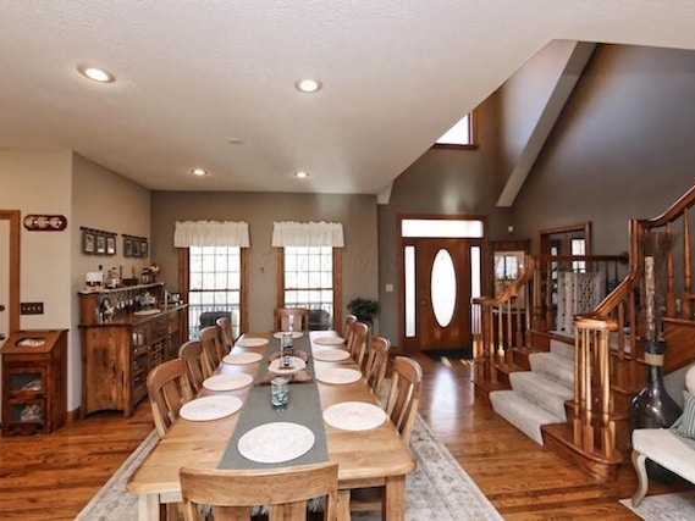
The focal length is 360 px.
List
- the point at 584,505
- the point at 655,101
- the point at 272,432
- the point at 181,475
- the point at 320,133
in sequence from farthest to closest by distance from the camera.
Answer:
the point at 655,101
the point at 320,133
the point at 584,505
the point at 272,432
the point at 181,475

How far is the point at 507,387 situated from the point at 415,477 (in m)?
1.90

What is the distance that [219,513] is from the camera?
103cm

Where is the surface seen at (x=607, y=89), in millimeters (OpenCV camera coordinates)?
(3394, -2239, 4820)

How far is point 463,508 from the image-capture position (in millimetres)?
2231

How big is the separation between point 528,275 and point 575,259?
0.62 metres

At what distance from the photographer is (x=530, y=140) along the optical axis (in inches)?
226

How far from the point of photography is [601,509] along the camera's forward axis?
2274 mm

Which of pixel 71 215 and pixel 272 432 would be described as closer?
pixel 272 432

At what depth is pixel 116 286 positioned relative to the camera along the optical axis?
402 cm

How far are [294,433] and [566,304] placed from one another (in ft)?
13.1

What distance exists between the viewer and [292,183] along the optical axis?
199 inches

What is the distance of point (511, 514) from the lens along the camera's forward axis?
2209 millimetres

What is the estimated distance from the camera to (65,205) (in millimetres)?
3396

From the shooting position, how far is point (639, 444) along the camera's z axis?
7.43 ft

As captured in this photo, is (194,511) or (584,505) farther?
(584,505)

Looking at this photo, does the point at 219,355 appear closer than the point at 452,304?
Yes

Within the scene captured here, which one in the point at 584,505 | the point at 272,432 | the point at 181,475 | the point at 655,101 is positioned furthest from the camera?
the point at 655,101

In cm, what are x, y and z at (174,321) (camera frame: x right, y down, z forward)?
(-238, 83, 477)

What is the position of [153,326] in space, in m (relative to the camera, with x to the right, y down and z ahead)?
(-2.30, 0.78, 4.12)

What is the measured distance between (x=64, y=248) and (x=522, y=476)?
4.43 m

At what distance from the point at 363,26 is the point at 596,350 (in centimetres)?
272

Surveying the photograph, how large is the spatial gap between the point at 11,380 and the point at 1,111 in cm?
232
